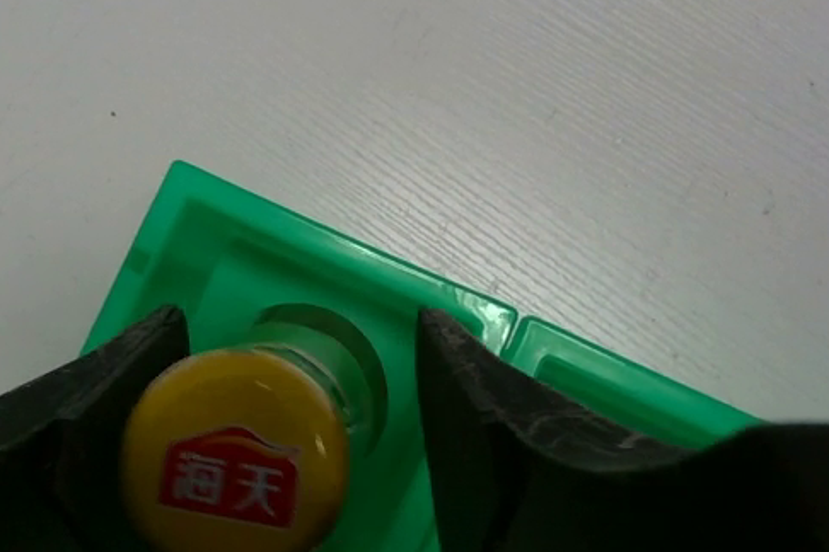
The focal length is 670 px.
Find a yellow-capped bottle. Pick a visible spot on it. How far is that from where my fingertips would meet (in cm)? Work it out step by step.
Where the fingertips would meet: at (299, 322), depth: about 14.9 cm
Yellow-capped bottle: at (243, 440), depth: about 9.2 cm
Forward = object depth - fingertip depth = 9.2 - 14.9 = -5.7 cm
Right of the fingertips: about -0.6 cm
Down from the fingertips: about 1.0 cm
Distance = sqrt(forward^2 + right^2 + down^2) = sqrt((-5.7)^2 + (-0.6)^2 + 1.0^2) = 5.8 cm
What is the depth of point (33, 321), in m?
0.291
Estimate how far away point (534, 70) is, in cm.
29.4
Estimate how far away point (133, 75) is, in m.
0.303
